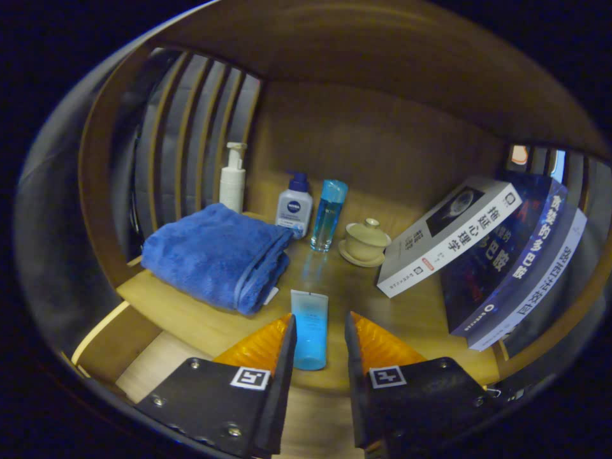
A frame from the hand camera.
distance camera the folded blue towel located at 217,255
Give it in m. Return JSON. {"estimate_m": 0.204}
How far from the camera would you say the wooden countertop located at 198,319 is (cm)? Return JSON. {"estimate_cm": 18.1}
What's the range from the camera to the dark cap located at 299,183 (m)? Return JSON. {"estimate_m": 0.333}
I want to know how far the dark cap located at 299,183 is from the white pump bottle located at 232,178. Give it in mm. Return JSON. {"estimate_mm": 116}
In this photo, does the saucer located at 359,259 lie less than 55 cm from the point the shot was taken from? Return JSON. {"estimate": true}
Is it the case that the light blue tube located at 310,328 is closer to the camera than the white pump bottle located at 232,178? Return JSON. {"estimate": true}
